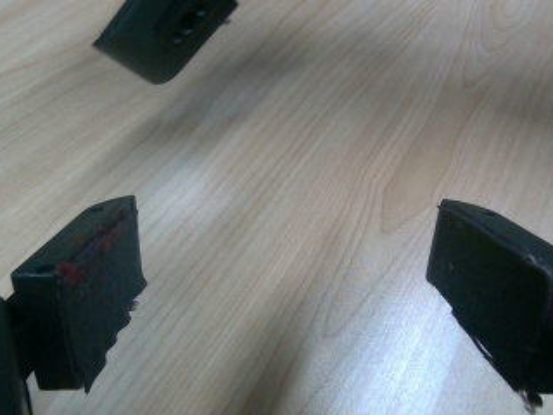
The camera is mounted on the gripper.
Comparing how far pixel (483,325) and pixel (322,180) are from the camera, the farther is pixel (322,180).
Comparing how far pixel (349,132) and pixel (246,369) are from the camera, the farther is pixel (349,132).
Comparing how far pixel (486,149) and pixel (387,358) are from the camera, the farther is pixel (486,149).
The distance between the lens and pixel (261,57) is 9.4 in.
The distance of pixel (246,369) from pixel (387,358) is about 2.2 in.
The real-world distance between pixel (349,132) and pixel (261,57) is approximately 3.0 in.
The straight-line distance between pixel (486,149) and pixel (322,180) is 3.9 in.
